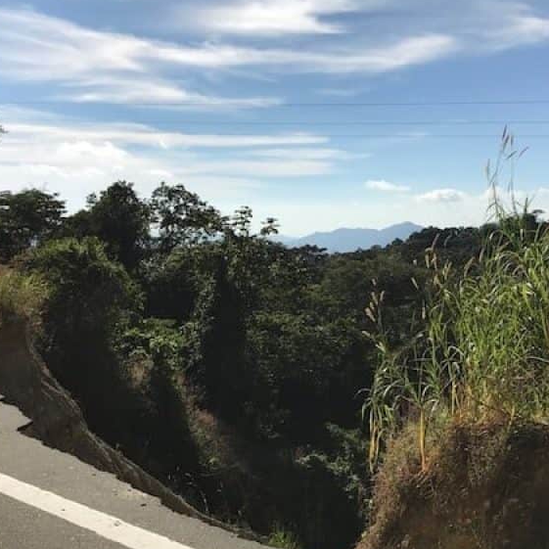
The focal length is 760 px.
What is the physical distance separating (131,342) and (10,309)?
16824 mm

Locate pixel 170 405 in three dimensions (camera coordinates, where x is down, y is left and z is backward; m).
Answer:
(3.97, 3.13, -23.00)

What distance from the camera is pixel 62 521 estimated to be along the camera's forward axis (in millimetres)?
4054

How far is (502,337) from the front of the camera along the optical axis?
15.5ft

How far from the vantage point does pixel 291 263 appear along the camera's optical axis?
139 feet

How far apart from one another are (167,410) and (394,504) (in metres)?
18.5

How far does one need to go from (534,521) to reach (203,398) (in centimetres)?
2663

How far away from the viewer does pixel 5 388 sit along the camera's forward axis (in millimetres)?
9667

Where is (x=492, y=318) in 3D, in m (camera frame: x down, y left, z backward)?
(0.28, -1.39, -4.78)

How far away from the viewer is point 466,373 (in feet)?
15.6

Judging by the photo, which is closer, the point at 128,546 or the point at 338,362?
the point at 128,546

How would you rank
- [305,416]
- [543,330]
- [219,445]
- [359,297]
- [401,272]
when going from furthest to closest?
[359,297], [305,416], [219,445], [401,272], [543,330]

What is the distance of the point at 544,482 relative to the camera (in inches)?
164

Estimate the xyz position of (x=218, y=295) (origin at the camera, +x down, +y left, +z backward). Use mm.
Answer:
(832, 2244, -30681)

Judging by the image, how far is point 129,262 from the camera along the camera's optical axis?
4030 centimetres

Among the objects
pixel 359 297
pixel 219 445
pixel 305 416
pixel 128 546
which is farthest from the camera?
pixel 359 297

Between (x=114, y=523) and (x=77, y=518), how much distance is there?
0.22m

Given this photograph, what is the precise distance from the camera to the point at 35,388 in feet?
34.2

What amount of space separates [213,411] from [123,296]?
1117 centimetres

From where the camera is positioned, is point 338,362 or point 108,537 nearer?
point 108,537

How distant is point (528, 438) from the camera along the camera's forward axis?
4295 mm

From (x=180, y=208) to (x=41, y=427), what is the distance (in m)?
37.1

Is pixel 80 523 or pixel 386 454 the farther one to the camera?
pixel 386 454
